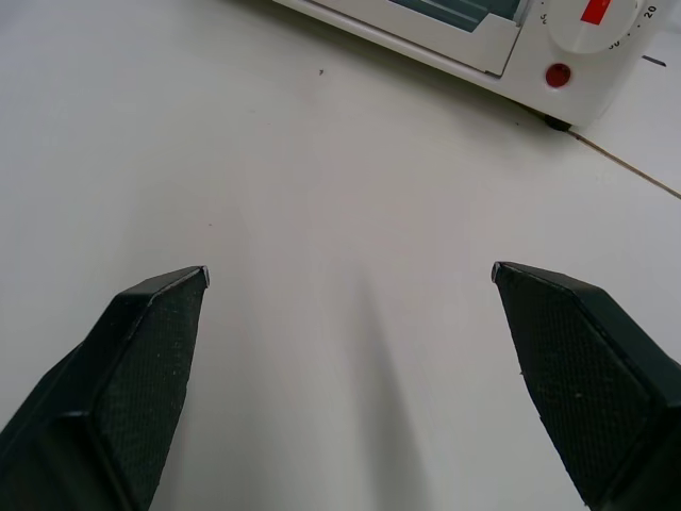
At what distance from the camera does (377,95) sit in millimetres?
250

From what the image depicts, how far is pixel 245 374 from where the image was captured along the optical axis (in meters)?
0.14

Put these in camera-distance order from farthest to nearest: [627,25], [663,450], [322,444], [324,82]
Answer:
1. [324,82]
2. [627,25]
3. [322,444]
4. [663,450]

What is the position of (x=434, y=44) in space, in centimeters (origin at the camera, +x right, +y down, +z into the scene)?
(5.6, -11.7, 23.3)

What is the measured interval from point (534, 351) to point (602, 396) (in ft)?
0.06

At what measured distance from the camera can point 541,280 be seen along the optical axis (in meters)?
0.08

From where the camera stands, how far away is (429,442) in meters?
0.13

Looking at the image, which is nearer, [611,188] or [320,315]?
[320,315]

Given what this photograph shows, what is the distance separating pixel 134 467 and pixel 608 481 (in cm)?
7.2

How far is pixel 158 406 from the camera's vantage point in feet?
0.23

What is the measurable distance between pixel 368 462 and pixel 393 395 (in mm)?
23

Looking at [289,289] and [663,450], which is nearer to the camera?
[663,450]

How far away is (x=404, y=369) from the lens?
148 millimetres

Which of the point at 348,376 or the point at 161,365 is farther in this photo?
the point at 348,376

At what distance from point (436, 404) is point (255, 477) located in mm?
62

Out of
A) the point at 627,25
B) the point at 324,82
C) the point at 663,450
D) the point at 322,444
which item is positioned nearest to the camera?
the point at 663,450

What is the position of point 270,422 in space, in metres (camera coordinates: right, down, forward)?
(-0.020, 0.054, 0.134)

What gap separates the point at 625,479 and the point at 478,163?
18.5 centimetres

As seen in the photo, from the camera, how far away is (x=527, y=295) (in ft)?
0.28

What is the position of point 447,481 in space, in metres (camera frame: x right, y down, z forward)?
(0.035, 0.069, 0.127)

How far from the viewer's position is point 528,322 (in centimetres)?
8.6

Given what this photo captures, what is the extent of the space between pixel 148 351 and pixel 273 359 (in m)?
0.08

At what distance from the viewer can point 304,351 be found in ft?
0.49
